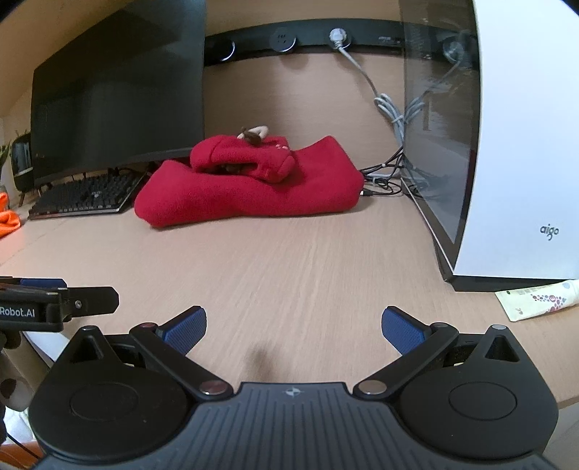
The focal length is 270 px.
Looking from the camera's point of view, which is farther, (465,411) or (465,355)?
(465,355)

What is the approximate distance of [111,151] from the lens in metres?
0.430

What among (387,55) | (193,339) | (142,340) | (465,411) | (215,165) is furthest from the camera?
(387,55)

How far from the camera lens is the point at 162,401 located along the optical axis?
48 mm

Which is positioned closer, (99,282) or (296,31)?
(99,282)

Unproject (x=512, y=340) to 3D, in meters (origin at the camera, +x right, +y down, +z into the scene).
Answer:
(0.073, 0.031, 0.066)

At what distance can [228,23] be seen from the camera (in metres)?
0.462

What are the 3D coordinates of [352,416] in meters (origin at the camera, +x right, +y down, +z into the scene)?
(0.012, 0.035, 0.048)

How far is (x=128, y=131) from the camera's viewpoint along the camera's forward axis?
41.5 cm

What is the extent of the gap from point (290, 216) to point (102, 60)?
55.4 centimetres

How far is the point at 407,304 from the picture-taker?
0.703 ft

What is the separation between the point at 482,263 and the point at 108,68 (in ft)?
2.328

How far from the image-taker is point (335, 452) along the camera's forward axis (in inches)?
1.50

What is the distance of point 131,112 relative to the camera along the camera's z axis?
403 mm

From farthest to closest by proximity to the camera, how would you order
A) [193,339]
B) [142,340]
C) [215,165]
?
[215,165] > [193,339] > [142,340]

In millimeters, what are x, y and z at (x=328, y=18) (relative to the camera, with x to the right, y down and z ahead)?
(72, -507, 434)

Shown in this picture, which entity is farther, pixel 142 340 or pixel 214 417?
pixel 142 340

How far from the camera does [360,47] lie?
475 millimetres

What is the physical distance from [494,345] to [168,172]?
16.06 inches

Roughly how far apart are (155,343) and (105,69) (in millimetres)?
626

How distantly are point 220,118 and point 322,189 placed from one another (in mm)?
387

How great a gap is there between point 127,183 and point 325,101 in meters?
0.464

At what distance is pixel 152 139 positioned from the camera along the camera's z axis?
16.53 inches
